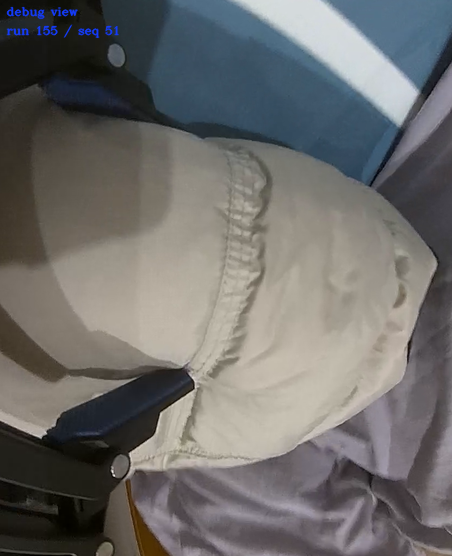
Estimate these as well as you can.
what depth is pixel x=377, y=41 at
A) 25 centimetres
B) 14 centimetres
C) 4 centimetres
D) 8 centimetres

B

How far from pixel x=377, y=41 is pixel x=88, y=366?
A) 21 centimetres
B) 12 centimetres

A

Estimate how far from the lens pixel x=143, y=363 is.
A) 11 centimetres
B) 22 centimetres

A

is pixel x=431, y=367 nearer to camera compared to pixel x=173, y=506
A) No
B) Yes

B

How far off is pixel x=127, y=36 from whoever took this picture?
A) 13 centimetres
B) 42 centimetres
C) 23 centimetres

A

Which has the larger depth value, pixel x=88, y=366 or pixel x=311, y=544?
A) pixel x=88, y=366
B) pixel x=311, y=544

B

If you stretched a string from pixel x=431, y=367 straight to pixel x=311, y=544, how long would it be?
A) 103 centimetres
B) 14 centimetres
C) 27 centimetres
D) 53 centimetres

C

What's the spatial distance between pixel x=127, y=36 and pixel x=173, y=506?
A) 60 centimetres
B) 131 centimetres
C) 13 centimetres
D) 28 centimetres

A

